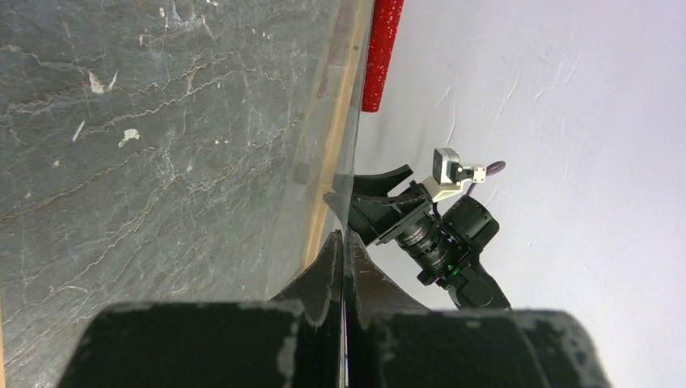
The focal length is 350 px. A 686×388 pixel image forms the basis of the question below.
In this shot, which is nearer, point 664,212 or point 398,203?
point 398,203

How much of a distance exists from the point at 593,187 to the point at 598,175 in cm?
2.4

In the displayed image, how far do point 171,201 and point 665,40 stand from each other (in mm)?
716

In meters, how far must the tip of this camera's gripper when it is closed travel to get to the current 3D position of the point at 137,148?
0.096

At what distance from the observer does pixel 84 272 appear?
14.0 centimetres

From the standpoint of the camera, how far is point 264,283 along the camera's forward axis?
0.362 meters

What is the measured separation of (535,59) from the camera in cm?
57.7

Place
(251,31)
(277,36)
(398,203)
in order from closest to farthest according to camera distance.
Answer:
(251,31) < (277,36) < (398,203)

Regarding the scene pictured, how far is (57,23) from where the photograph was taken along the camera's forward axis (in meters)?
0.105

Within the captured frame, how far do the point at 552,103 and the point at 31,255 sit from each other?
67.6 centimetres

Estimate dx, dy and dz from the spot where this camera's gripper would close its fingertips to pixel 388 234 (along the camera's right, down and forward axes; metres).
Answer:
(0.052, 0.031, 0.294)

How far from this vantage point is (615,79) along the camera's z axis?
560 mm

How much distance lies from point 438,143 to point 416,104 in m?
0.083

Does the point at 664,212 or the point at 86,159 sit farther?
the point at 664,212

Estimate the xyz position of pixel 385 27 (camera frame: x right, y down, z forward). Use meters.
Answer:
(0.048, -0.223, 0.461)

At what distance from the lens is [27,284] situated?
0.390 feet

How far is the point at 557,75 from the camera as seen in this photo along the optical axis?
22.67 inches

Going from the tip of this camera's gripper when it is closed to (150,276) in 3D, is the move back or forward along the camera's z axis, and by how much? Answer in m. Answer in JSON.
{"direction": "forward", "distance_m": 0.032}

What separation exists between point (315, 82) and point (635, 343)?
30.27 inches

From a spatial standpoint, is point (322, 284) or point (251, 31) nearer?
point (322, 284)

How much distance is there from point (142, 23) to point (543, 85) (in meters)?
0.618

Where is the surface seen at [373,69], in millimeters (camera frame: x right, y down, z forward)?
(34, -178, 490)

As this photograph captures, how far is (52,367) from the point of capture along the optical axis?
13.9 centimetres

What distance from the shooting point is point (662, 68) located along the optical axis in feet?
1.778

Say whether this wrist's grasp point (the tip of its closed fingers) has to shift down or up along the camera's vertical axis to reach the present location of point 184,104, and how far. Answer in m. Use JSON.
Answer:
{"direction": "up", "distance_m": 0.063}

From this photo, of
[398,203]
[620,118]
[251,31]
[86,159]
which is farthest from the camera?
[620,118]

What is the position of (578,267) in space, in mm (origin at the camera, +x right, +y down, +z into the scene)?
(429, 134, 651)
